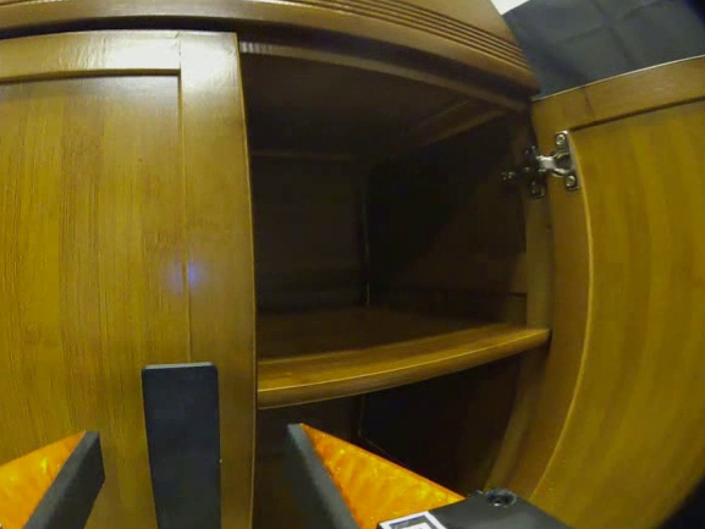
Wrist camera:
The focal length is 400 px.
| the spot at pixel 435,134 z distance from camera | 43 centimeters |
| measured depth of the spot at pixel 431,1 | 28 centimeters |
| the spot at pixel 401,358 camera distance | 28 centimeters |
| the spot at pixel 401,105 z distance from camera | 33 centimeters |
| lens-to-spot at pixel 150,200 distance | 16 centimeters |
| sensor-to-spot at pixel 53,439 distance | 13 centimeters |
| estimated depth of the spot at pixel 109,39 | 15 centimeters |
